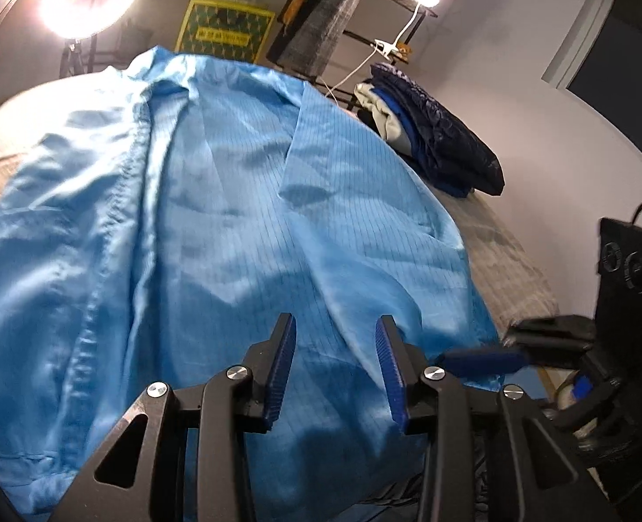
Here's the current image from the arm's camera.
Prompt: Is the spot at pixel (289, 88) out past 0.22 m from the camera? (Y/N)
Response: Y.

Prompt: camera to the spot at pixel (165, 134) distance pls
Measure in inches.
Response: 8.6 in.

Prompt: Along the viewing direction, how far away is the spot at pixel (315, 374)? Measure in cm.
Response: Looks like 13.6 cm.

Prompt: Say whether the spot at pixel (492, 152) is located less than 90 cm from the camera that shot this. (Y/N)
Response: Y.

